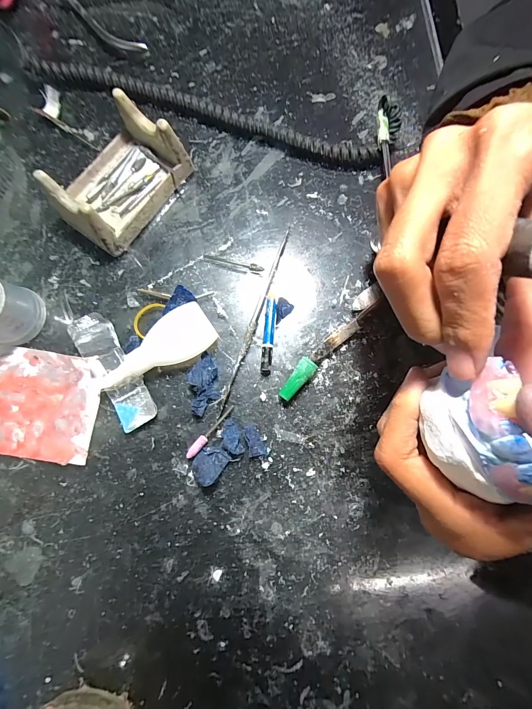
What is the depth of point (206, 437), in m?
0.22
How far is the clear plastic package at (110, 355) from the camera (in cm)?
22.3
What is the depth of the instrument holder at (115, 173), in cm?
23.4
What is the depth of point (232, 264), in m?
0.24
